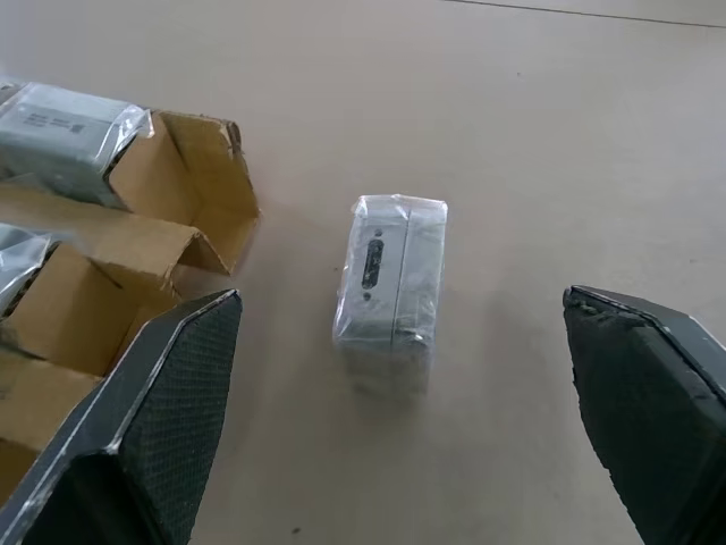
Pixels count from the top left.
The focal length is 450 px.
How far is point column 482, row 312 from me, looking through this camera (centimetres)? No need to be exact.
It's 13 centimetres away.
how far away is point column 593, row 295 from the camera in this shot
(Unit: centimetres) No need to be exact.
Roughly 9 centimetres from the viewpoint.
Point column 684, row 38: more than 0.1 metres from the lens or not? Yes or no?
yes
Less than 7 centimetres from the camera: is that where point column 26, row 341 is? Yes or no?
no
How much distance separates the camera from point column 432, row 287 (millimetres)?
About 105 millimetres.
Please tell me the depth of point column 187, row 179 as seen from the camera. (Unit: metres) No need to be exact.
That's 0.14 metres.
